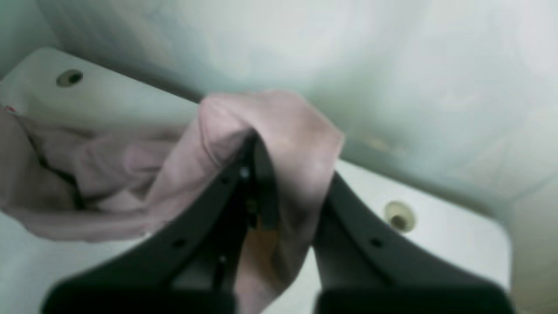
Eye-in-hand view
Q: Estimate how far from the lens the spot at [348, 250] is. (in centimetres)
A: 6.3 centimetres
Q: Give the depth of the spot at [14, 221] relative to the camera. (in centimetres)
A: 42.5 centimetres
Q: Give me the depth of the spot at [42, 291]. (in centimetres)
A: 37.7 centimetres
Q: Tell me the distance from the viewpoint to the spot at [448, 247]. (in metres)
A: 0.426 metres
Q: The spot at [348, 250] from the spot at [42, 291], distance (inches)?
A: 21.5 inches
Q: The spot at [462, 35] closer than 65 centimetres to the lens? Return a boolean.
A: true
